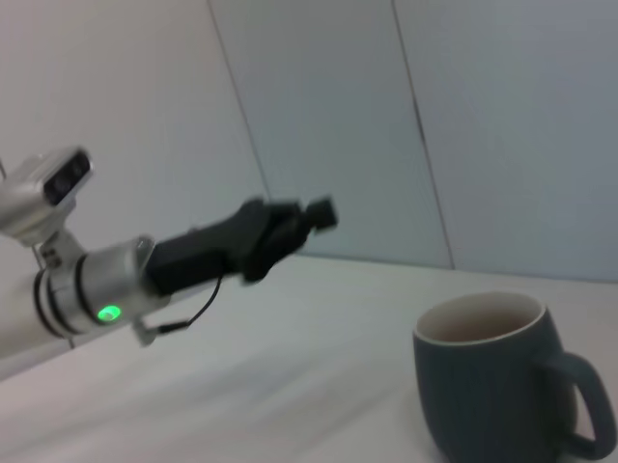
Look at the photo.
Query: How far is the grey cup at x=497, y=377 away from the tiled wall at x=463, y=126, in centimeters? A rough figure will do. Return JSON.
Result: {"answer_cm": 36}
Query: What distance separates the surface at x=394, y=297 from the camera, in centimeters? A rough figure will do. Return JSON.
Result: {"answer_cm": 67}
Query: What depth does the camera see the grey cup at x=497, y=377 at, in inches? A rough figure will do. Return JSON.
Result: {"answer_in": 12}
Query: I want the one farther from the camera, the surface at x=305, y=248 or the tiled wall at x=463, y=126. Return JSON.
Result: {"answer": "surface at x=305, y=248"}
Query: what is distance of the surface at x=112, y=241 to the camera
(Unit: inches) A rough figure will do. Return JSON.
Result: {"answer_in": 35}
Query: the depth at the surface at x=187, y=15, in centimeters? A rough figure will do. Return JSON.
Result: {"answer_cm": 93}
